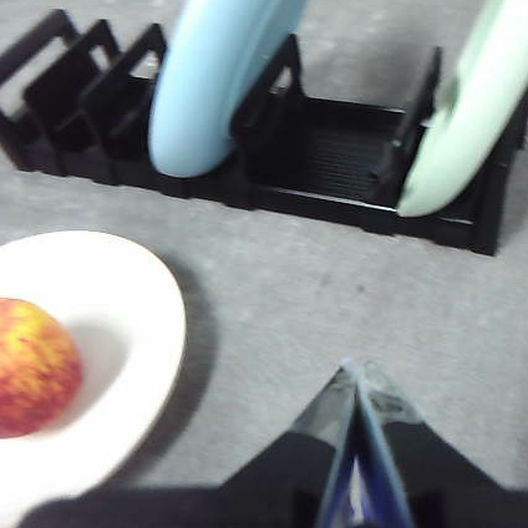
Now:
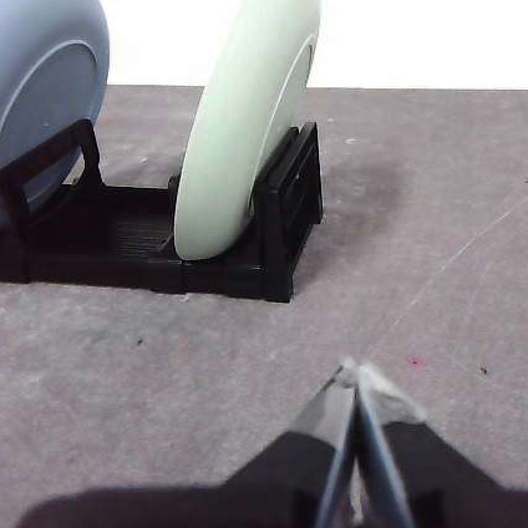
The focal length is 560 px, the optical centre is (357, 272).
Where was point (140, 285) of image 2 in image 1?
[352, 223]
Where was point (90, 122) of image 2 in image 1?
[295, 37]
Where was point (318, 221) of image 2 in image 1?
[522, 147]
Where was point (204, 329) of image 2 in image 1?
[417, 281]
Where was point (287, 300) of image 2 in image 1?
[493, 253]
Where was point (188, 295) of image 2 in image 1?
[397, 238]
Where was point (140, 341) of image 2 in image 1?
[361, 289]
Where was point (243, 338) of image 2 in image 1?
[454, 295]
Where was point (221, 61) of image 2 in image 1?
[479, 59]
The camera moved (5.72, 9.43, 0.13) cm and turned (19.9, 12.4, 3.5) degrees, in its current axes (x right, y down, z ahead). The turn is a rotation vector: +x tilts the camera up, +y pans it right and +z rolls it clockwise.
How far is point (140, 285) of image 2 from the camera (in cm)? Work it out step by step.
Match in image 1: (352, 223)
Lens distortion: small
Without the rotation = (352, 223) rotated by (-19.9, -12.4, -3.5) degrees = (228, 427)
Disparity in y = 427 − 285 = 142 px
Pixels from centre = 427 − 272 = 155 px
Depth = (focal length × move down − pixels from centre × move ahead) ÷ disparity = (560 × 9.43 − 155 × 0.13) ÷ 142 = (5280.8 − 20.15) ÷ 142 = 5260.65 ÷ 142 = 37.0 cm
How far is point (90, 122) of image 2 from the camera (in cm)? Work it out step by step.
Match in image 1: (295, 37)
Lens distortion: small
Without the rotation = (295, 37) rotated by (-19.9, -12.4, -3.5) degrees = (168, 246)
Disparity in y = 246 − 122 = 124 px
Pixels from centre = 246 − 272 = -26 px
Depth = (focal length × move down − pixels from centre × move ahead) ÷ disparity = (560 × 9.43 − (-26) × 0.13) ÷ 124 = (5280.8 − (-3.38)) ÷ 124 = 5284.18 ÷ 124 = 42.6 cm
